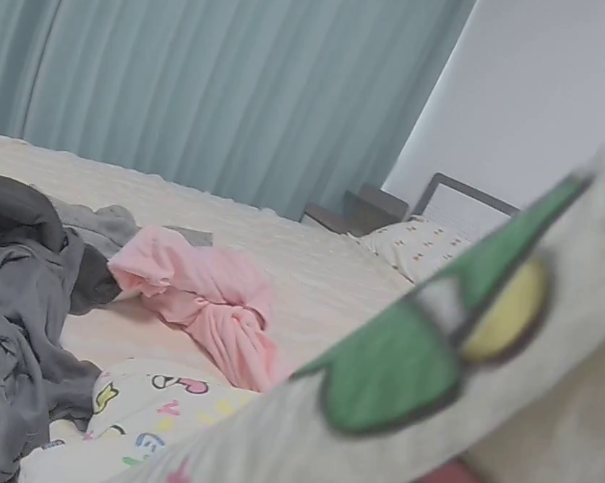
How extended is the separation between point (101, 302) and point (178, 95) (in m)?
1.169

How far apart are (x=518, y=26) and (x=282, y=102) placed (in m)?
1.220

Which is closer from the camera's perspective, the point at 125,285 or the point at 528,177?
the point at 125,285

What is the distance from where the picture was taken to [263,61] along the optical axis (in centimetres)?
144.8

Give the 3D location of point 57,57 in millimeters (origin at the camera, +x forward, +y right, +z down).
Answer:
(1054, -774, -651)

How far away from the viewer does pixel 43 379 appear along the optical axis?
18.9 cm

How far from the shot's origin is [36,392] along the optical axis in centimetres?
17.1

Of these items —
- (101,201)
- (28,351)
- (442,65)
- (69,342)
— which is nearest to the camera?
(28,351)

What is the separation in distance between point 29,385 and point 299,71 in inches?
62.79

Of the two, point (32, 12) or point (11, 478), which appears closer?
point (11, 478)

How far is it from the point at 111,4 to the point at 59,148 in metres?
0.522

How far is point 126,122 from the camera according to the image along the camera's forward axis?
1.268 meters

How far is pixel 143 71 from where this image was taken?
1231mm

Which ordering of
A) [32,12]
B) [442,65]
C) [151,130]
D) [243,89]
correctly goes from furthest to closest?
[442,65] → [243,89] → [151,130] → [32,12]

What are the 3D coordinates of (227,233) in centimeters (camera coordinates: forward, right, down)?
(84.6, -16.9, -2.1)

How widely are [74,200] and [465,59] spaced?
6.379 feet

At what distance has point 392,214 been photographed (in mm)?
1800

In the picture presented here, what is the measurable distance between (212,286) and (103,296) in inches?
4.58

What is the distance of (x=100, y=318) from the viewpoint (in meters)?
0.349

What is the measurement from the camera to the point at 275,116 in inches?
61.97

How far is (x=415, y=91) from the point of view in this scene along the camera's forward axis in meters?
1.924

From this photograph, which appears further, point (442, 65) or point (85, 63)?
point (442, 65)

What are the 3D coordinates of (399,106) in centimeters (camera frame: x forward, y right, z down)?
(191.2, 49.5, -69.8)
